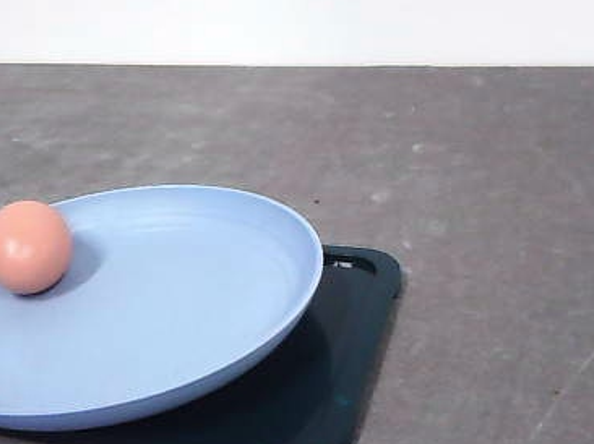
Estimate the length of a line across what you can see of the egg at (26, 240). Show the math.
Actual size ≈ 4.9 cm
Edges: (26, 201), (26, 295)
Size in the image = 295 − 201 = 94 px
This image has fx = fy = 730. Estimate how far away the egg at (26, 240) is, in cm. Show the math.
Depth = focal length × actual size ÷ size in the image = 730 × 4.9 ÷ 94 = 38.1 cm
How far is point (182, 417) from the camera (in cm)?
29.9
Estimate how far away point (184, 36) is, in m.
0.728
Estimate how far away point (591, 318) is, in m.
0.347
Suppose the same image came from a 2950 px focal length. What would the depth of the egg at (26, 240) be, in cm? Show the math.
Depth = focal length × actual size ÷ size in the image = 2950 × 4.9 ÷ 94 = 153.8 cm
